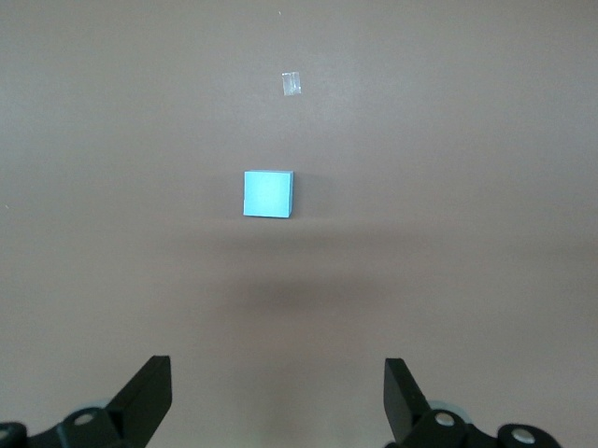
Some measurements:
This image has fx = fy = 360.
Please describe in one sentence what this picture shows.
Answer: A light blue block and a small, shiny, translucent patch are on a plain greyish surface, with two black gripper fingers visible at the bottom of the frame.
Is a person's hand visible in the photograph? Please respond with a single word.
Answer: No
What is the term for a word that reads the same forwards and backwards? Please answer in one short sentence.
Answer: Such a word is called a palindrome.
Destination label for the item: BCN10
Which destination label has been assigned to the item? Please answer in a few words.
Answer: The label is BCN10.
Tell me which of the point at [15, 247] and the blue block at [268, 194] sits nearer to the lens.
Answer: blue block at [268, 194]
